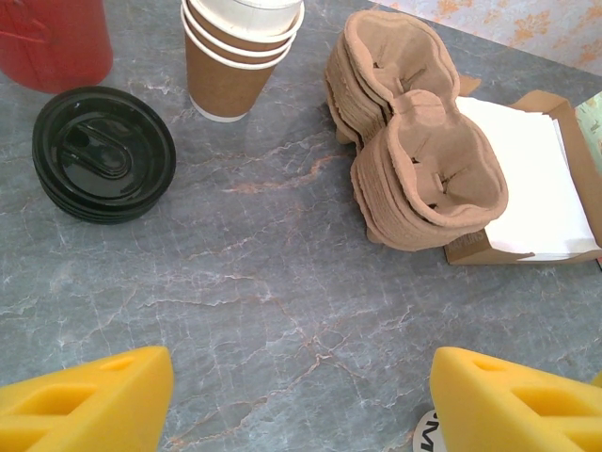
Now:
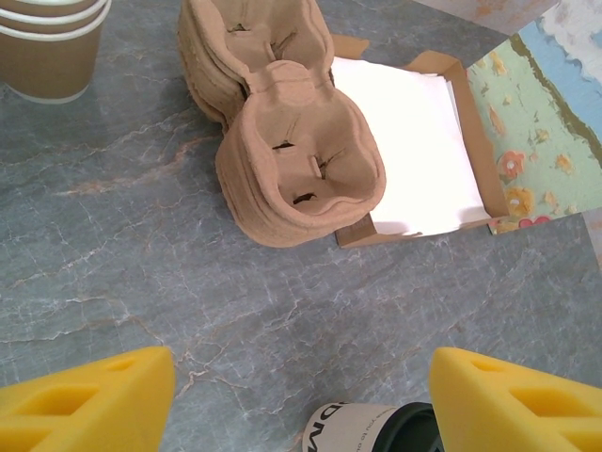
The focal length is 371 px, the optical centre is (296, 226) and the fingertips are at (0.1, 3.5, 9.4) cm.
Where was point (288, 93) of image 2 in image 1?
[424, 115]
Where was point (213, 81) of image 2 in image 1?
[358, 105]
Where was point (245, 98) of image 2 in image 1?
[388, 118]
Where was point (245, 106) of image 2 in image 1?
[390, 123]
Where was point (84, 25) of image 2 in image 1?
[272, 60]
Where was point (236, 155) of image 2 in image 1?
[378, 163]
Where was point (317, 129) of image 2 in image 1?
[441, 150]
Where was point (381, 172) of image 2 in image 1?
[504, 187]
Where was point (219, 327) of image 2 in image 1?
[342, 318]
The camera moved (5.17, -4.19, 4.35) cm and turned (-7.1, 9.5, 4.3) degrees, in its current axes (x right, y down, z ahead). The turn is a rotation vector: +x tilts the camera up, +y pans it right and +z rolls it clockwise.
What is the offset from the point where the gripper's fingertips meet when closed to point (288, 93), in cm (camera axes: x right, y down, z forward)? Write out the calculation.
Same point in image 1: (424, 115)
Lens distortion: small
Corrected for the turn = (424, 115) rotated by (7.1, -9.5, -4.3) degrees = (352, 61)
Parallax in x = 352 − 288 = 64 px
Pixels from centre = 352 − 296 = 56 px
Depth = (focal length × move right − pixels from centre × move ahead) / parallax = (371 × 5.17 − 56 × 4.35) / 64 = (1918.07 − 243.6) / 64 = 1674.47 / 64 = 26.2 cm
Right of the camera = (x − centre x) × depth / focal length = (288 − 296) × 26.2 / 371 = -0.6 cm
Down from the camera = (y − centre y) × depth / focal length = (93 − 226) × 26.2 / 371 = -9.4 cm
Offset = (right, down, depth) − fingertips = (-0.6, -9.4, 26.2) − (0.1, 3.5, 9.4) = (-0.7, -12.9, 16.8) cm
Is that point where the fingertips would close? no
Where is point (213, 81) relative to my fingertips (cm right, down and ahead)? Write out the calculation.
Same point in image 1: (358, 105)
Lens distortion: small
Corrected for the turn = (358, 105) rotated by (7.1, -9.5, -4.3) degrees = (286, 51)
Parallax in x = 286 − 213 = 73 px
Pixels from centre = 286 − 296 = -10 px
Depth = (focal length × move right − pixels from centre × move ahead) / parallax = (371 × 5.17 − (-10) × 4.35) / 73 = (1918.07 − (-43.5)) / 73 = 1961.57 / 73 = 26.9 cm
Right of the camera ≈ -6.1 cm
Down from the camera ≈ -10.6 cm
Offset = (right, down, depth) − fingertips = (-6.1, -10.6, 26.9) − (0.1, 3.5, 9.4) = (-6.2, -14.1, 17.5) cm
Is that point where the fingertips would close? no
